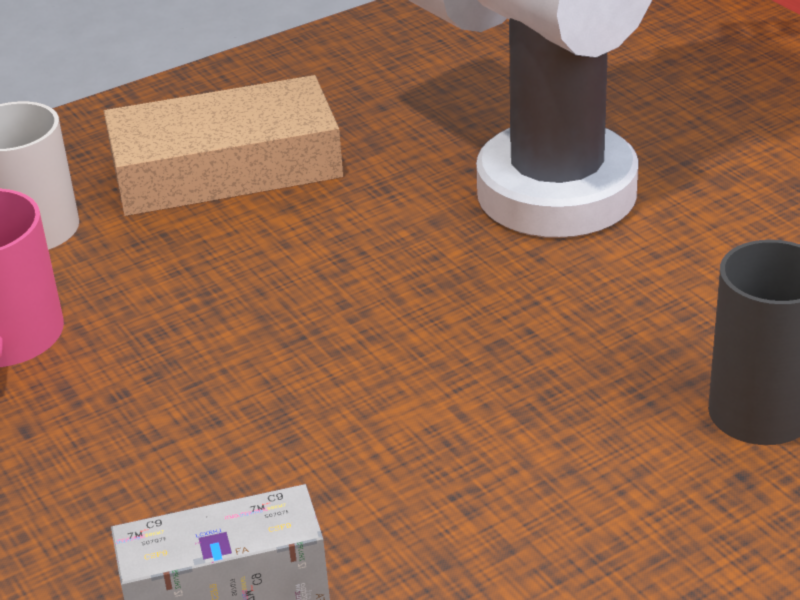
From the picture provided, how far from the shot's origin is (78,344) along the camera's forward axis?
114.1 centimetres

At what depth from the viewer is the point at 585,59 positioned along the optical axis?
115.6 centimetres

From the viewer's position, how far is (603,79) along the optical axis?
3.885 feet

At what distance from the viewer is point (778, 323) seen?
3.167 feet

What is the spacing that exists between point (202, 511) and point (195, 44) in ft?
7.441

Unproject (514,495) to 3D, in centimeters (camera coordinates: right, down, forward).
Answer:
(7.0, 12.0, 99.8)

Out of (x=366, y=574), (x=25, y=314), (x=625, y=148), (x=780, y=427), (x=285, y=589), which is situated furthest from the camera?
(x=625, y=148)

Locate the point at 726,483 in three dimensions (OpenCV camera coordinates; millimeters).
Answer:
(200, 113, 998)

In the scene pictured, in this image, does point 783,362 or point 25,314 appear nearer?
point 783,362

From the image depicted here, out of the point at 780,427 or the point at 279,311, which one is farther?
the point at 279,311

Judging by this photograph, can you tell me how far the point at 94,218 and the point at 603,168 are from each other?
39.6cm

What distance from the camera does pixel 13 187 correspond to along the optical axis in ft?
3.934

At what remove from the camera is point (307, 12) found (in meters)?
3.025

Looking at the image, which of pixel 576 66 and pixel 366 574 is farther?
pixel 576 66

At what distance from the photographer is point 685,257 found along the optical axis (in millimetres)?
1189

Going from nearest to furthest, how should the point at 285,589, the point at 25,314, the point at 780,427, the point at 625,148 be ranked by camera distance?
the point at 285,589 → the point at 780,427 → the point at 25,314 → the point at 625,148

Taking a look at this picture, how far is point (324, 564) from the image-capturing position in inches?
29.83

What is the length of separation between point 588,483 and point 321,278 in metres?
0.286

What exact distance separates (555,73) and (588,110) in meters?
0.043

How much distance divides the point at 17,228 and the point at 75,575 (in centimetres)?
29.4

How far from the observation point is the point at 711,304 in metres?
1.142

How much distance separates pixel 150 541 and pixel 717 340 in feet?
1.357

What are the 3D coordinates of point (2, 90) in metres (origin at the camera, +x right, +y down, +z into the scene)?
(-0.695, -0.366, 2.843)
